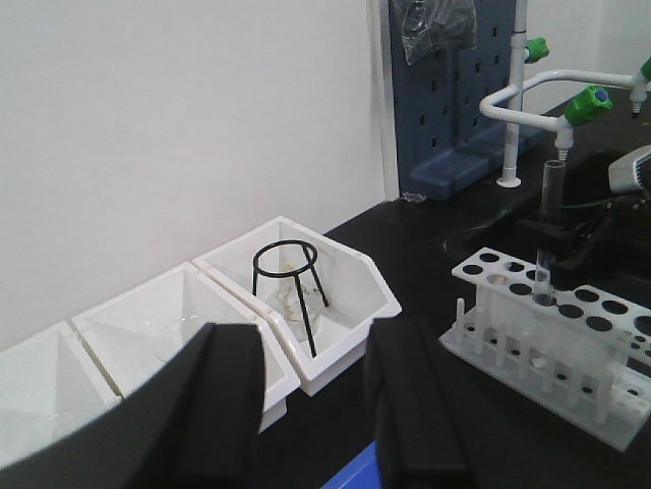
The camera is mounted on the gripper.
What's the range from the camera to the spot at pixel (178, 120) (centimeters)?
68
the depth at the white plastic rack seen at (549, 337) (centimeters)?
55
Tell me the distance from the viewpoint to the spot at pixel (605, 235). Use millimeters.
437
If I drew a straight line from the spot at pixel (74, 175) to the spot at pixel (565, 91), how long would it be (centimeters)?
128
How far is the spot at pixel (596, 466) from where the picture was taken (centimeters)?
48
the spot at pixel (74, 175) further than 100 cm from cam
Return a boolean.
False
